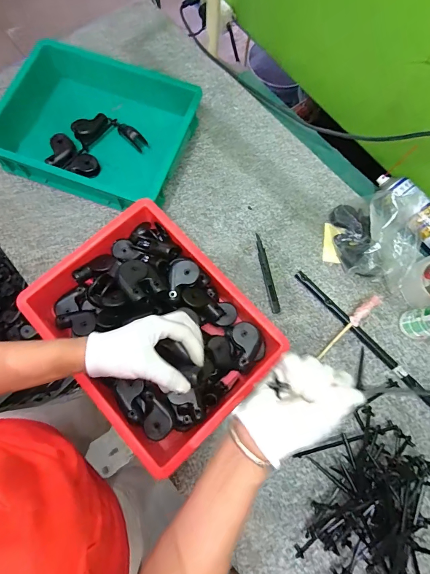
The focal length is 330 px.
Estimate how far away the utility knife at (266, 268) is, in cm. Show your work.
Edge pixels: (256, 233), (276, 314)
Actual size across the view ≈ 15.4 cm
Size in pixels = √((276 - 256)² + (314 - 233)²) = 83 px
Depth = focal length · actual size / size in pixels = 330 · 15.4 / 83 = 61.2 cm
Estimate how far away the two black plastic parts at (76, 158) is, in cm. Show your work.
Edge pixels: (50, 147), (99, 164)
Actual size across the view ≈ 10.2 cm
Size in pixels = √((99 - 50)² + (164 - 147)²) = 52 px
Depth = focal length · actual size / size in pixels = 330 · 10.2 / 52 = 64.7 cm
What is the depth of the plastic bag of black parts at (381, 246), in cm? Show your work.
Edge pixels: (389, 191), (389, 289)
Actual size across the view ≈ 17.4 cm
Size in pixels = 289 - 191 = 98 px
Depth = focal length · actual size / size in pixels = 330 · 17.4 / 98 = 58.6 cm
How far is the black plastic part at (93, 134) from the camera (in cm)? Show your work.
Edge pixels: (82, 150), (115, 119)
Actual size across the view ≈ 9.1 cm
Size in pixels = √((115 - 82)² + (150 - 119)²) = 45 px
Depth = focal length · actual size / size in pixels = 330 · 9.1 / 45 = 66.7 cm
